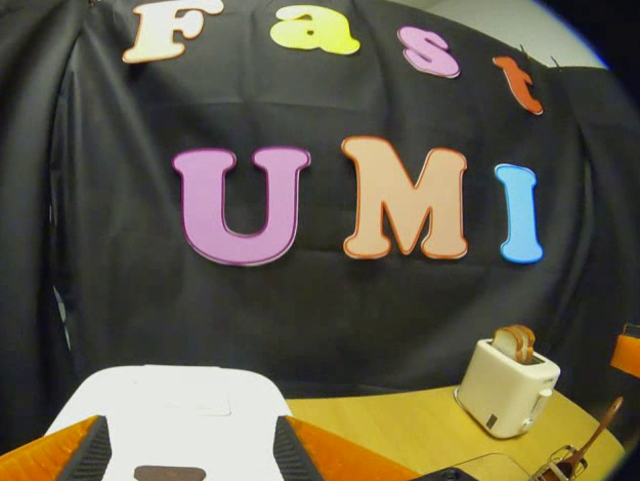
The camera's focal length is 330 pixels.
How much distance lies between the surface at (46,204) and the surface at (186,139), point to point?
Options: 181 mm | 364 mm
364 mm
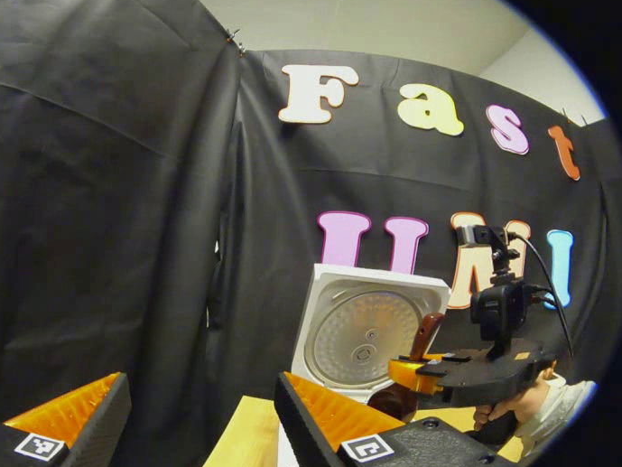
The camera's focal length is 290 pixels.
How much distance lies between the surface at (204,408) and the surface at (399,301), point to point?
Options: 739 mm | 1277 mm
739 mm
